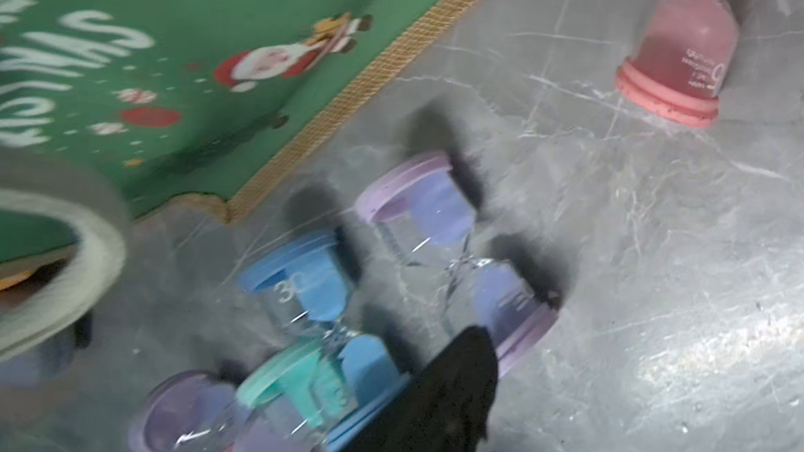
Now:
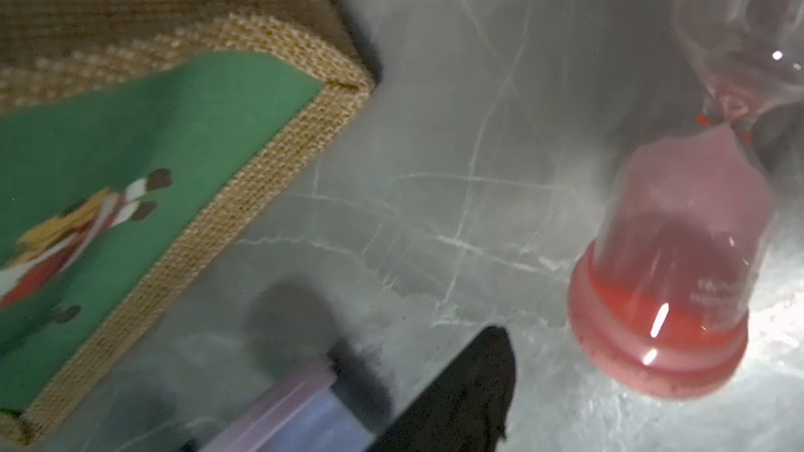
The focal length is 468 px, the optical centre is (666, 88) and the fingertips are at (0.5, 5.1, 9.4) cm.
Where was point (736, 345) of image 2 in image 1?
[708, 108]
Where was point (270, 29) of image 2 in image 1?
out of view
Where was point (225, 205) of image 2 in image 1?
[396, 50]
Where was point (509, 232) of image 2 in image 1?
[576, 72]
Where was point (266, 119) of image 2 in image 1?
out of view
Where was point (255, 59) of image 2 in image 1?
out of view
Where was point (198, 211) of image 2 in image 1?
[378, 52]
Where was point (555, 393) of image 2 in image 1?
[594, 186]
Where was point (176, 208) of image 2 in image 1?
[367, 48]
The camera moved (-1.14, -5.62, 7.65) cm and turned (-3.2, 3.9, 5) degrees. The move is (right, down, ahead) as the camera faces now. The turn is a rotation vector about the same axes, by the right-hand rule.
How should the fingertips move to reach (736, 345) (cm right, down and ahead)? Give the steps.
Same point in image 1: (708, 108)
Lens distortion: small
Corrected for the turn = (708, 108) rotated by (3.2, -3.9, -5) degrees = (676, 80)
Disparity in y = 80 − 345 = -265 px
Pixels from centre = 80 − 88 = -8 px
Depth = (focal length × move down − pixels from centre × move ahead) ÷ disparity = (468 × (-5.62) − (-8) × 7.65) ÷ (-265) = (-2630.16 − (-61.2)) ÷ (-265) = -2568.96 ÷ (-265) = 9.7 cm
Right of the camera ≈ 1.5 cm
Down from the camera ≈ 5.0 cm
Offset = (right, down, depth) − fingertips = (1.5, 5.0, 9.7) − (0.5, 5.1, 9.4) = (1.0, -0.1, 0.3) cm
Is that point where the fingertips would close? yes
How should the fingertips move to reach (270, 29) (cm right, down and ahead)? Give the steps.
Same point in image 1: out of view, so can't triangulate
Estimated depth ≈ 12.0 cm
Right of the camera = (x − centre x) × depth ÷ focal length = (270 − 666) × 12.0 ÷ 468 = -10.2 cm
Down from the camera = (y − centre y) × depth ÷ focal length = (29 − 88) × 12.0 ÷ 468 = -1.5 cm
Offset = (right, down, depth) − fingertips = (-10.2, -1.5, 12.0) − (0.5, 5.1, 9.4) = (-10.7, -6.6, 2.6) cm
Is that point where the fingertips would close? no
